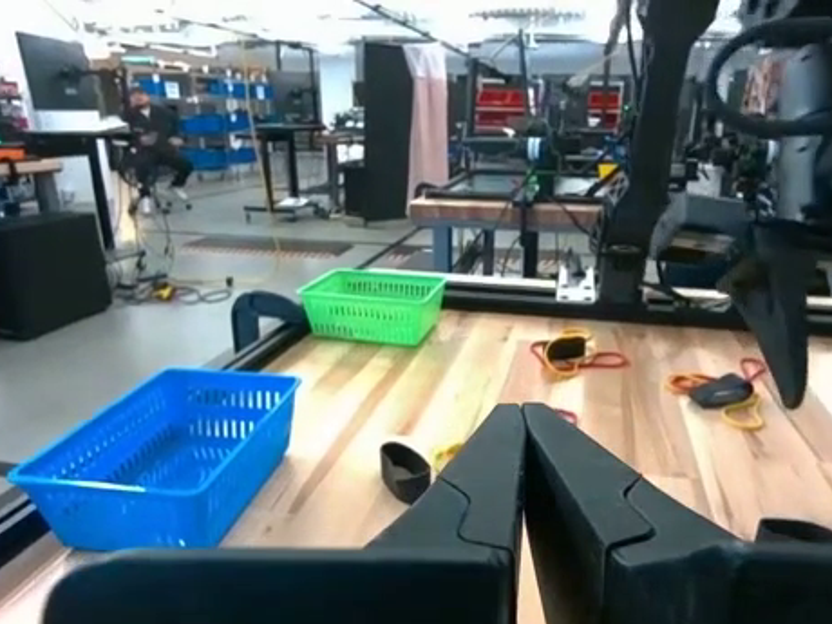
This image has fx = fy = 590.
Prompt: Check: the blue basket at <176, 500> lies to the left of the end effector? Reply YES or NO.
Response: YES.

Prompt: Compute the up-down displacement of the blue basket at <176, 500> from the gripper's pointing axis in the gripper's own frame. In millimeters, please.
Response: Go 133 millimetres down.

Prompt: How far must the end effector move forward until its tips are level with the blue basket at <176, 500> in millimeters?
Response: I'd say 161 millimetres.

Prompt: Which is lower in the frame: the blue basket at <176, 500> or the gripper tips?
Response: The blue basket at <176, 500> is lower in the frame.

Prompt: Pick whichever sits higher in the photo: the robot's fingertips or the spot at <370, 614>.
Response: The robot's fingertips are higher in the photo.

